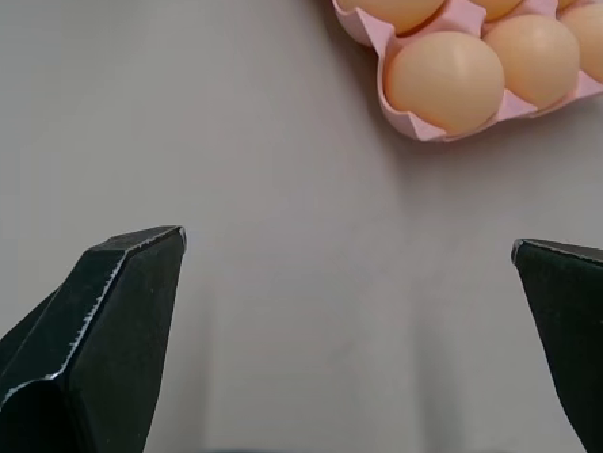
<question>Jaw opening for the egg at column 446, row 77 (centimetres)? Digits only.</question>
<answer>4.0</answer>
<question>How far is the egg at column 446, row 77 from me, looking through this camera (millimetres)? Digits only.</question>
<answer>187</answer>
